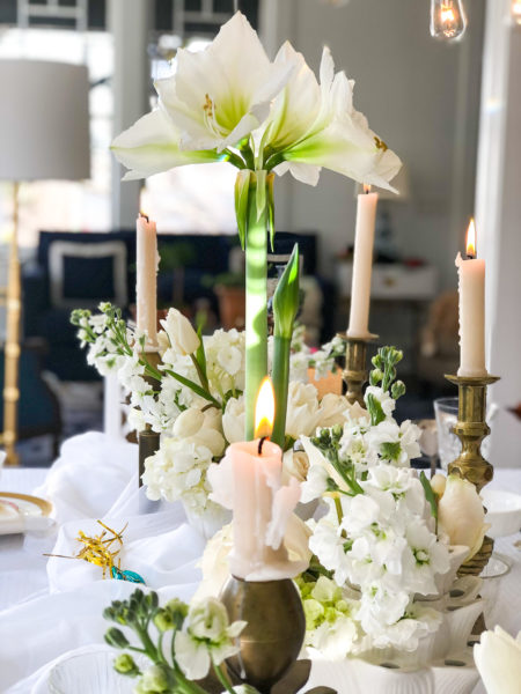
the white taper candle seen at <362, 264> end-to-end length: 0.6 ft
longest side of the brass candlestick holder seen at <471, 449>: 0.6 ft
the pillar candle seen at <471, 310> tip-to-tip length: 0.5 ft
